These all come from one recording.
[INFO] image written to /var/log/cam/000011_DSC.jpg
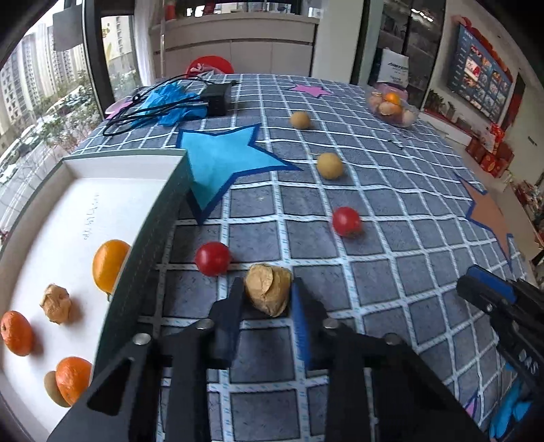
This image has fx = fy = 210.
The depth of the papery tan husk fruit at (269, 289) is 107 millimetres.
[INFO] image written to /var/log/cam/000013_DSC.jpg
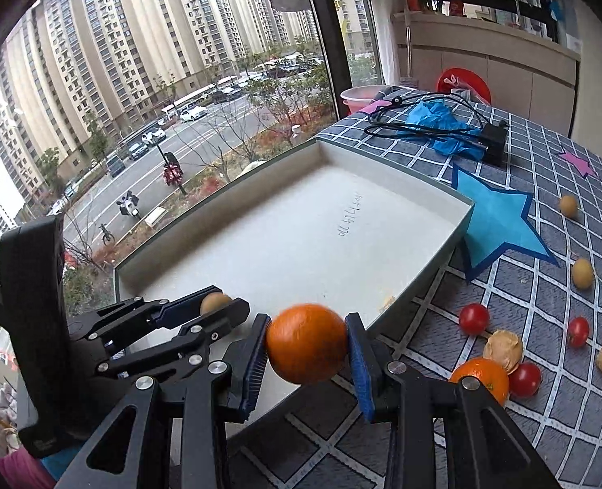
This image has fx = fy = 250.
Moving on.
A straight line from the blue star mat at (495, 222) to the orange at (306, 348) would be 219 millimetres long.
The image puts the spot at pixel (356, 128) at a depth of 366 millimetres.
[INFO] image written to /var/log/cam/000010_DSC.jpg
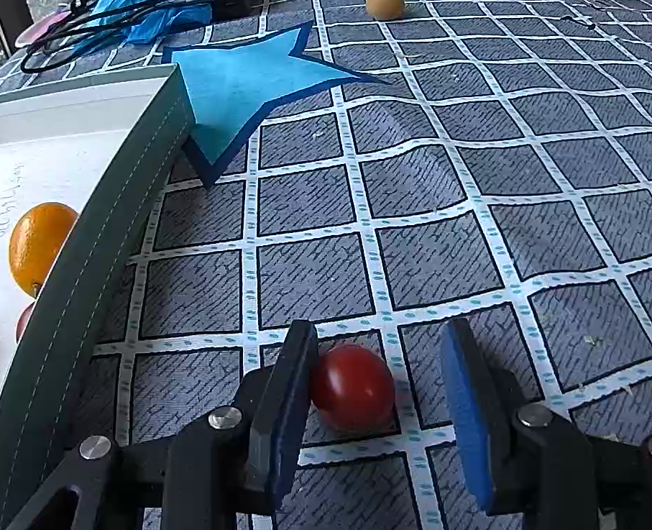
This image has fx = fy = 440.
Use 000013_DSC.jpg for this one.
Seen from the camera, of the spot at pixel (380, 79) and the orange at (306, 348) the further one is the spot at pixel (380, 79).
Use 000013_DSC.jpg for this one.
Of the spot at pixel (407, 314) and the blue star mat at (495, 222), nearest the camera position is the spot at pixel (407, 314).
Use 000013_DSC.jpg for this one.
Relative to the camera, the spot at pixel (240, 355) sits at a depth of 86 millimetres.
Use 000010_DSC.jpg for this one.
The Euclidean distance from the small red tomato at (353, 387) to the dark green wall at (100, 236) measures 100 millimetres.
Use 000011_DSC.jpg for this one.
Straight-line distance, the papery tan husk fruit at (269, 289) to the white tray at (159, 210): 89 millimetres.
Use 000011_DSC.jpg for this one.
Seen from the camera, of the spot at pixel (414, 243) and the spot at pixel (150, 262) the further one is the spot at pixel (414, 243).
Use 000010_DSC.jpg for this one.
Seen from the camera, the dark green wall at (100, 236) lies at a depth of 140 millimetres.
